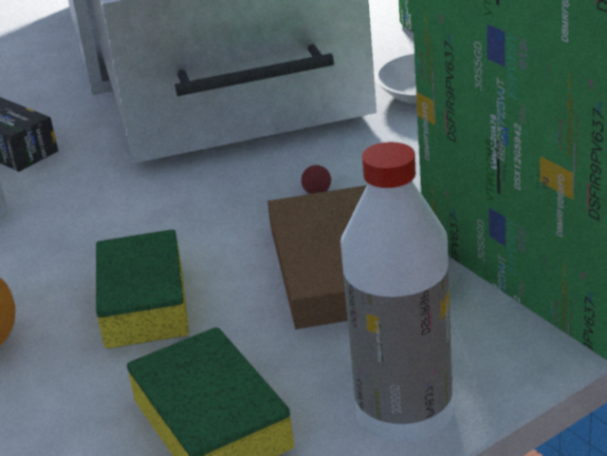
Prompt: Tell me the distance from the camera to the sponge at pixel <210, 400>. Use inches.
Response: 29.4

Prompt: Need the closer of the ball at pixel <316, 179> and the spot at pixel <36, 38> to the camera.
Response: ball at pixel <316, 179>

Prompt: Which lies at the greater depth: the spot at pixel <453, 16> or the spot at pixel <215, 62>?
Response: spot at pixel <215, 62>

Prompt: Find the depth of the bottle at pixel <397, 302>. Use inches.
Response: 27.1

